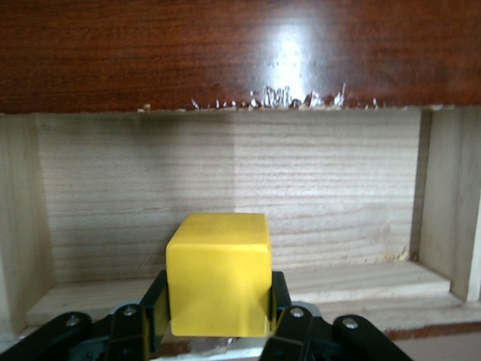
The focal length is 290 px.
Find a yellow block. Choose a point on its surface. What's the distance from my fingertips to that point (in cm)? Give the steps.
Where the fingertips would meet: at (223, 287), depth: about 16.4 cm
Yellow block: at (219, 255), depth: about 13.8 cm
Forward = object depth - fingertip depth = 13.8 - 16.4 = -2.6 cm
Right of the fingertips: about 0.0 cm
Down from the fingertips: about -2.5 cm
Straight-line distance = sqrt(forward^2 + right^2 + down^2) = sqrt((-2.6)^2 + 0.0^2 + (-2.5)^2) = 3.6 cm
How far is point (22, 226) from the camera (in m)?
0.186
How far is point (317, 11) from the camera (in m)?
0.132
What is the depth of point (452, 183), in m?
0.216
